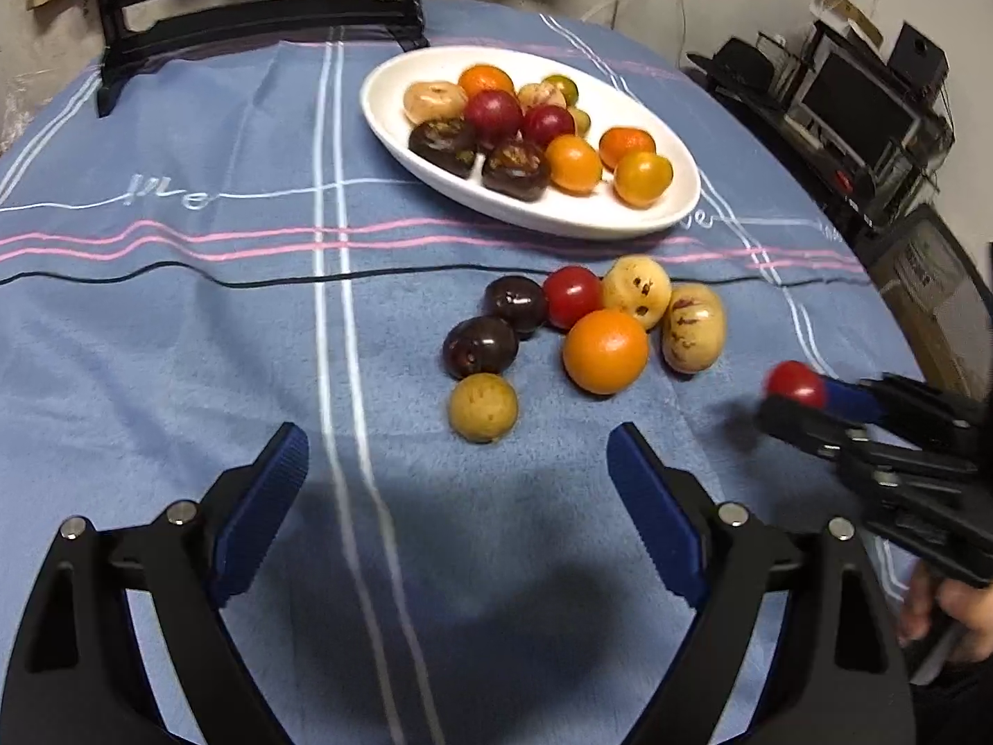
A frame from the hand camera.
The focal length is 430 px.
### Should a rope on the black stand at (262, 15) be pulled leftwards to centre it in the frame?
no

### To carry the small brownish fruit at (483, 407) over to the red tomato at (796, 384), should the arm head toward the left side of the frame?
no

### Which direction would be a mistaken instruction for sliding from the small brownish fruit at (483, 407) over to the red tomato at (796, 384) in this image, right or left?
left

